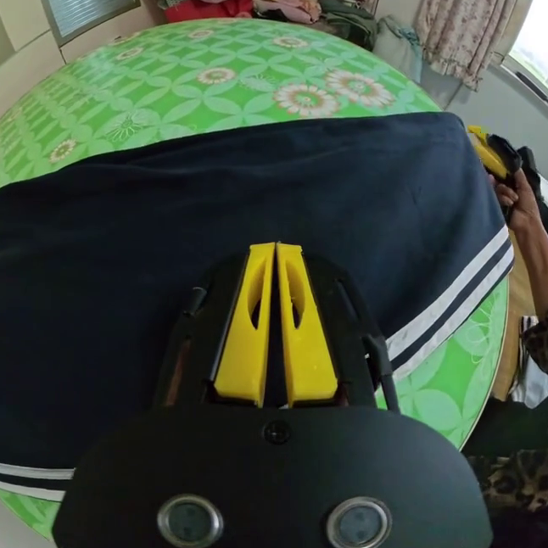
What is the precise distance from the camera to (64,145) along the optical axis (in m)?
0.26

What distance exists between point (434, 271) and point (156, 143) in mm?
355

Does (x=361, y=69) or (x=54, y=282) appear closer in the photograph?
(x=54, y=282)

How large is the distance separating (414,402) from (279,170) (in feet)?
0.89

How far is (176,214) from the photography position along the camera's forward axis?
214 millimetres

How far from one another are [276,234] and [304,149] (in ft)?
0.40

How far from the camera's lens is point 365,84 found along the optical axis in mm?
357

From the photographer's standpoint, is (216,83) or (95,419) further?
(216,83)

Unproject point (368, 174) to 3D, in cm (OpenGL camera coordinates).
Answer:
(11.3, 11.5, -25.2)

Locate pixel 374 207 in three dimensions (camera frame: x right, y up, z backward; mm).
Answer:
(110, 70, -238)

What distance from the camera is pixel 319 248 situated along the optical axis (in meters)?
0.22

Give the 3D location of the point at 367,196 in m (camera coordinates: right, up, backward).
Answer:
(0.105, 0.084, -0.242)

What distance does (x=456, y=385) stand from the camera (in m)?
0.20

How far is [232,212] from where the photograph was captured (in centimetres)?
22.1

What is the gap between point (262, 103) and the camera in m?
0.31

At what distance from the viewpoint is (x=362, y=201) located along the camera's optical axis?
23.9 cm

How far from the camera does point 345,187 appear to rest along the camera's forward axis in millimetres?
243

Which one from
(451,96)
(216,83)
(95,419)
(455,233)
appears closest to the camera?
(95,419)

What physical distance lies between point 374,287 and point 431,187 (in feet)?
0.57

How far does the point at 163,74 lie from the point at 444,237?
0.56 meters

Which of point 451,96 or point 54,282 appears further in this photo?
point 451,96

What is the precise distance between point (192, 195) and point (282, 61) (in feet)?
1.31

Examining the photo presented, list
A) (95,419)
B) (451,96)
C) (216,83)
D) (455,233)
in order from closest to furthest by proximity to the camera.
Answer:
(95,419), (455,233), (216,83), (451,96)
